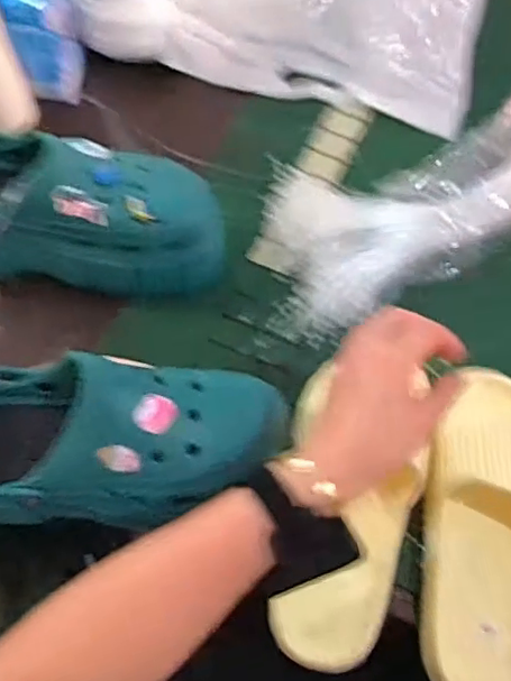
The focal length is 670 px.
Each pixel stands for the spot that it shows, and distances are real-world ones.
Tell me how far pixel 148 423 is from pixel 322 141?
0.398m

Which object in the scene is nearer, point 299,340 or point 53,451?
point 53,451

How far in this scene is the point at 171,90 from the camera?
2.558 ft

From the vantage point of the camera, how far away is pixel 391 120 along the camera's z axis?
0.731 m

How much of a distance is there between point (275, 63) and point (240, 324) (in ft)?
1.054

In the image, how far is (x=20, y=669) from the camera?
1.122 ft

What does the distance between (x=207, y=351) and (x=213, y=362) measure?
0.012 metres

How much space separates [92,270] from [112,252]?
24 mm

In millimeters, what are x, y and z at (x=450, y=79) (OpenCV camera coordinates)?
(207, -273, 721)

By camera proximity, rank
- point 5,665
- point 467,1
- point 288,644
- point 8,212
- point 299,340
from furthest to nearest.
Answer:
point 467,1
point 299,340
point 8,212
point 288,644
point 5,665

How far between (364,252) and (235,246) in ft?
0.392

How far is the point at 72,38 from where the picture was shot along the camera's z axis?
714 mm

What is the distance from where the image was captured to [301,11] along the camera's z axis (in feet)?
2.395

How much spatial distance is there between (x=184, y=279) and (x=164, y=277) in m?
0.017

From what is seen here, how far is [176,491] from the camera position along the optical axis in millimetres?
474

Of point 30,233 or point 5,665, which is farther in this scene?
point 30,233

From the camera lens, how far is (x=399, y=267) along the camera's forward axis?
61.6 cm

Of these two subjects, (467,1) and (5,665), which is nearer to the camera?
(5,665)

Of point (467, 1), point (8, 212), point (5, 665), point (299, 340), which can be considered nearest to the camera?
point (5, 665)

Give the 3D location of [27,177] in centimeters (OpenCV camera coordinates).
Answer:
(-17.1, -12.1, 53.9)

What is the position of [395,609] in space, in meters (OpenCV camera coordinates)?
(0.114, 0.219, 0.513)

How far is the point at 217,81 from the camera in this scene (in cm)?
76.1

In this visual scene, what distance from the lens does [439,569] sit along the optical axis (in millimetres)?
484
